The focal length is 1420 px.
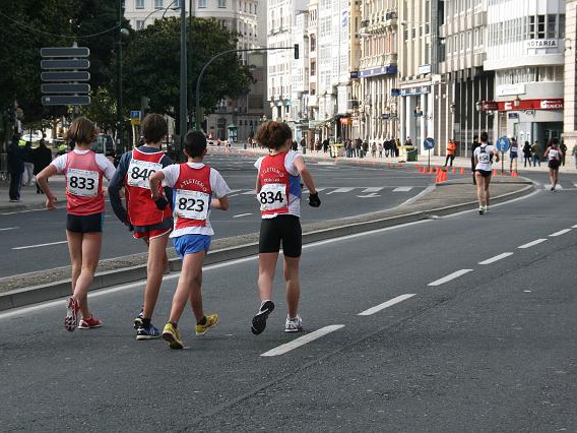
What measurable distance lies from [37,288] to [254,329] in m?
3.61

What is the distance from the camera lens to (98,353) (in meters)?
10.00

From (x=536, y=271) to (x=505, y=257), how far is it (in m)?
2.05

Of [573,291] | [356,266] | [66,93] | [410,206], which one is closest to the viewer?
[573,291]

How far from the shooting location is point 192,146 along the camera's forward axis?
10.4 meters

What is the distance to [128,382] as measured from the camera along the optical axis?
867cm

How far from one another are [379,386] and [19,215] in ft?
79.0

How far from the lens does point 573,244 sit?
67.1 ft

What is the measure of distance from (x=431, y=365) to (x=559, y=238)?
13.0m

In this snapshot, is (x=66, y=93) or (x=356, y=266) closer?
(x=356, y=266)

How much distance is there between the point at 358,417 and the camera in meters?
7.48

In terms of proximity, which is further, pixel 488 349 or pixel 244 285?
pixel 244 285

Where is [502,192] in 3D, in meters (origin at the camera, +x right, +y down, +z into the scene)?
(5.81, -0.65, 38.64)

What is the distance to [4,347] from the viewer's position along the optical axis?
10.4 metres

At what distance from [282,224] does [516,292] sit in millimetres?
3831

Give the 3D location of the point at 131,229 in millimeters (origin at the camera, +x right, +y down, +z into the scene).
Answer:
(-1209, 98, 10928)

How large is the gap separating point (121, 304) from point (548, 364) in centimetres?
497

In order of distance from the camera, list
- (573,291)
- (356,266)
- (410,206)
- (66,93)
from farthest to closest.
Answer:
1. (66,93)
2. (410,206)
3. (356,266)
4. (573,291)

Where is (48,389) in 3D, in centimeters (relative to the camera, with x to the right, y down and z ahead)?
(-143, 103, 847)

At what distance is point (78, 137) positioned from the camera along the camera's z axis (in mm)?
11307

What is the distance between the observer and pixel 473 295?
13.6 m

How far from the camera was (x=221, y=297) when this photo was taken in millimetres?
13605

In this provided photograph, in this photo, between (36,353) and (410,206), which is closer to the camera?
(36,353)
